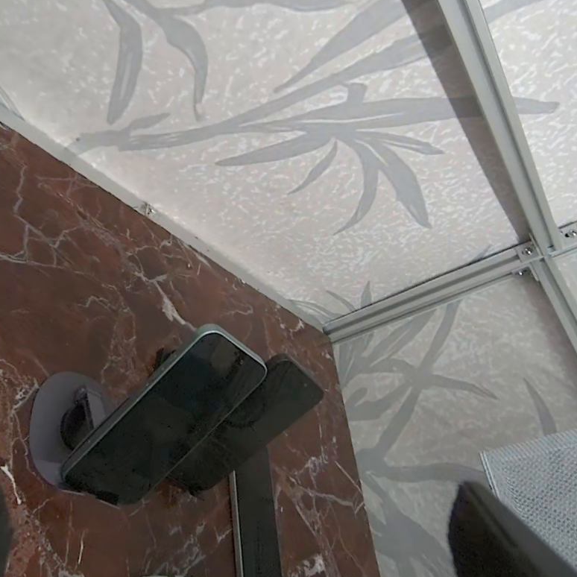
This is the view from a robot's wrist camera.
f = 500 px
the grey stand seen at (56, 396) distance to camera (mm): 398
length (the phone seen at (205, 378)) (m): 0.15
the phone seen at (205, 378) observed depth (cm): 34
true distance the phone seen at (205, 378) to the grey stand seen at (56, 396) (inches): 5
